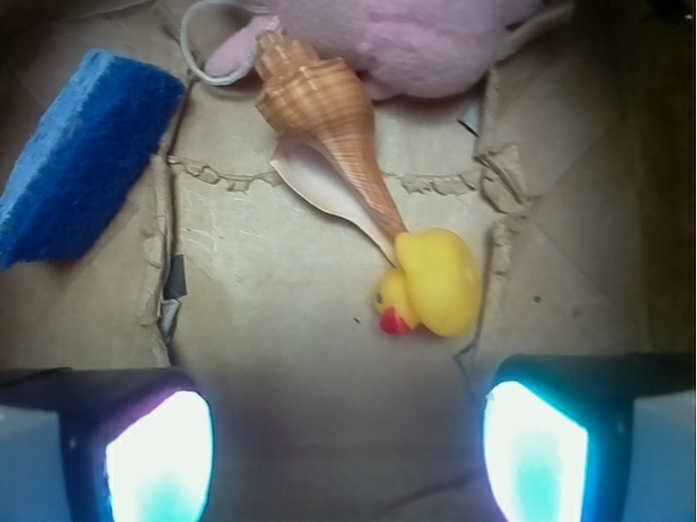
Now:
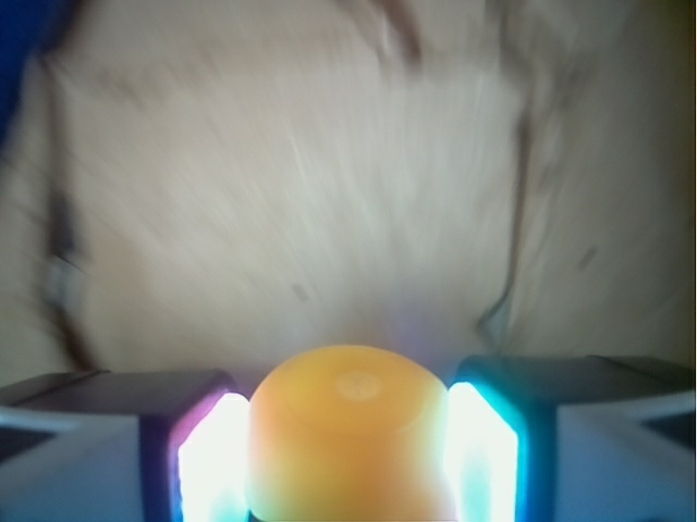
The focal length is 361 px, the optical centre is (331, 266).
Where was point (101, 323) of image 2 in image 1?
[195, 341]
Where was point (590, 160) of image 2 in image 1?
[533, 259]
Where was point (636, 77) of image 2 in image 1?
[571, 205]
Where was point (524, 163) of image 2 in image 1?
[489, 258]
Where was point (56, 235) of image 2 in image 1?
[165, 277]
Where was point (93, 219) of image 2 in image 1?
[195, 268]
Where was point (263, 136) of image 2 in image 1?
[321, 224]
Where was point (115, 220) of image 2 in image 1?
[212, 270]
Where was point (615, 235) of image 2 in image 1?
[545, 308]
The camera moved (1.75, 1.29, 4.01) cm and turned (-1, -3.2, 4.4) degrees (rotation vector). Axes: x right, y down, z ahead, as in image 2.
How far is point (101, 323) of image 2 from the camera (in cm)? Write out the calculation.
Same point in image 1: (195, 341)
Lens distortion: too large to triangulate
Depth by eye ≈ 8.3 cm
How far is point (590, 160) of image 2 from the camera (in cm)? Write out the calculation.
Same point in image 1: (533, 259)
Lens distortion: too large to triangulate
Depth by eye ≈ 7.3 cm
